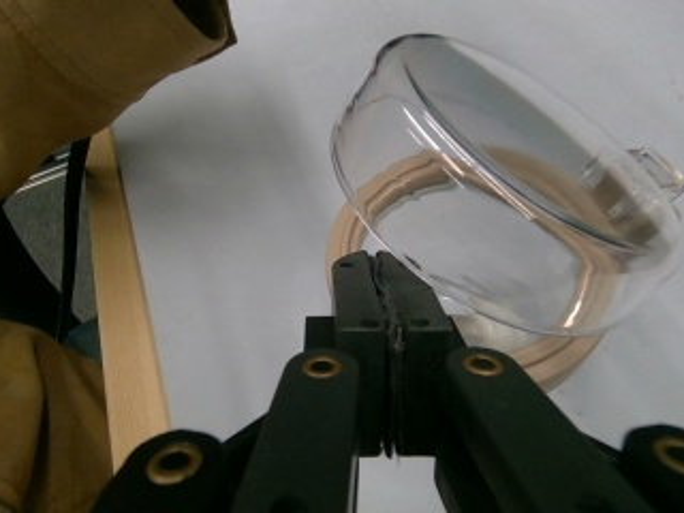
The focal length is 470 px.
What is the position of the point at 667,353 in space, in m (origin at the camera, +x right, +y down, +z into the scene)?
(0.138, 0.041, 0.198)

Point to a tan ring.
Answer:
(565, 358)

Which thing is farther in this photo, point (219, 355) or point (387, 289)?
point (219, 355)

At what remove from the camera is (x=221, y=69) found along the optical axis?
0.328m

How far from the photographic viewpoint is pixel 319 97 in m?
0.302

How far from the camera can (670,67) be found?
279 millimetres

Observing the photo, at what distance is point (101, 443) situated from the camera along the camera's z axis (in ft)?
0.886

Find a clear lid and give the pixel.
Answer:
(509, 182)

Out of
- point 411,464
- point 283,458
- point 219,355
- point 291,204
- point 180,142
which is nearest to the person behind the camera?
point 283,458

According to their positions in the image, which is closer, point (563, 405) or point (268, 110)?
point (563, 405)

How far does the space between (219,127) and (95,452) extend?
210 millimetres

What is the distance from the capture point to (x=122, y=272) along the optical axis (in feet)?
0.830

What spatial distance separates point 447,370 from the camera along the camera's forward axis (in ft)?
0.227

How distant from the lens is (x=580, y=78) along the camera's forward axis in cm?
28.4

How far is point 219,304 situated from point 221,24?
0.134 m

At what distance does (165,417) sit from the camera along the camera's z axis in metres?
0.209

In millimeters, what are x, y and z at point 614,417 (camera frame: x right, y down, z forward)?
(110, 65, 188)

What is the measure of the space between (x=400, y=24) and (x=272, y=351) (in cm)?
24.8

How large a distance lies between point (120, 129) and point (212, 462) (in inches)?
12.13
